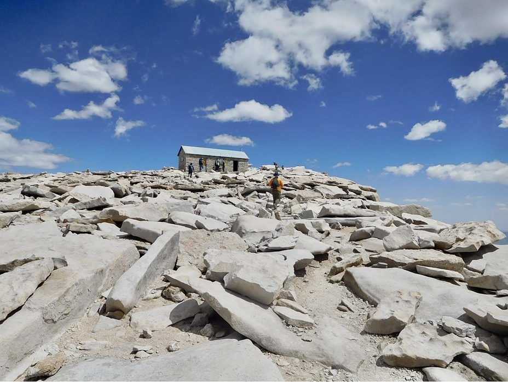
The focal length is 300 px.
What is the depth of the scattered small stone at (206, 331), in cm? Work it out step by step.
Edge pixels: (199, 331), (214, 331)
Physical span ≈ 13.5 cm
Span in pixels = 214 − 199 = 15 px
Distance = focal length × physical span / span in pixels = 300 × 13.5 / 15 = 270.0 cm
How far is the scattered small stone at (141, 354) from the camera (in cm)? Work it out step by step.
Edge pixels: (135, 353), (150, 355)
Physical span ≈ 11.9 cm
Span in pixels = √((150 − 135)² + (355 − 353)²) = 15 px
Distance = focal length × physical span / span in pixels = 300 × 11.9 / 15 = 238.0 cm
